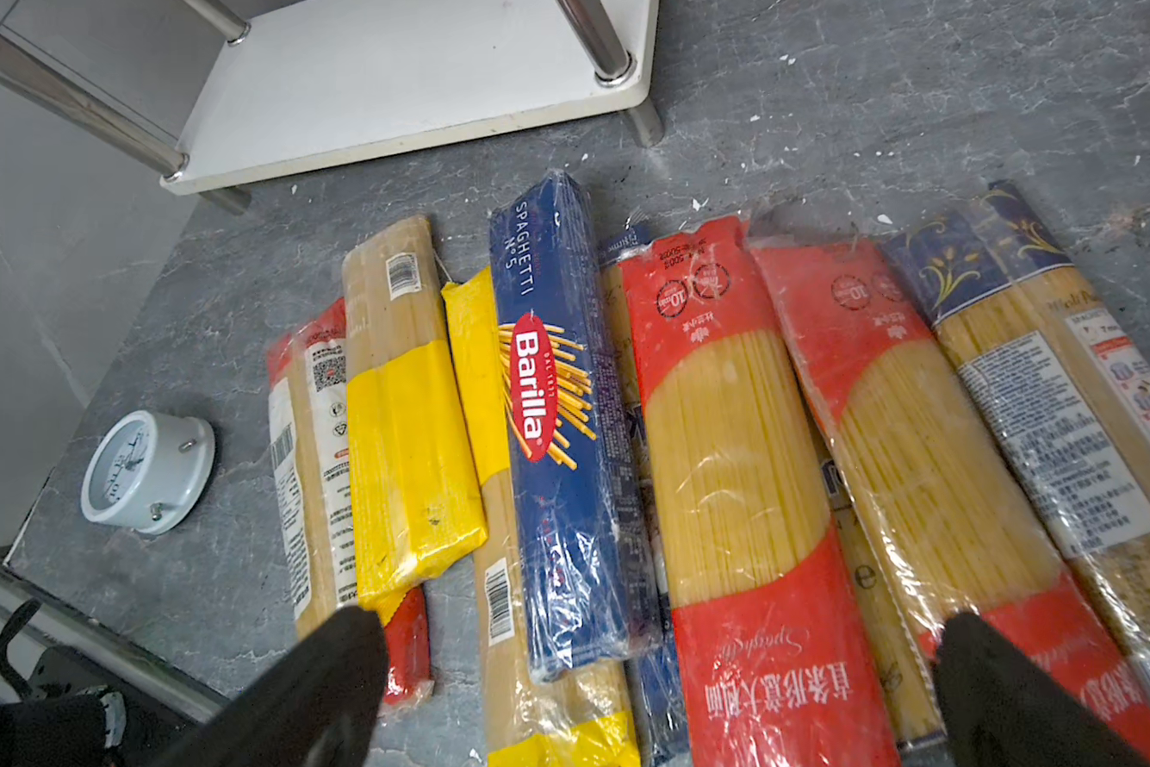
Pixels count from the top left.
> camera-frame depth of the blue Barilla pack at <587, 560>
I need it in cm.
about 27.3 cm
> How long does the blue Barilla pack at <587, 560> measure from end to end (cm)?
about 26.0 cm
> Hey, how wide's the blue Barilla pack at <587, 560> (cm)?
about 6.2 cm
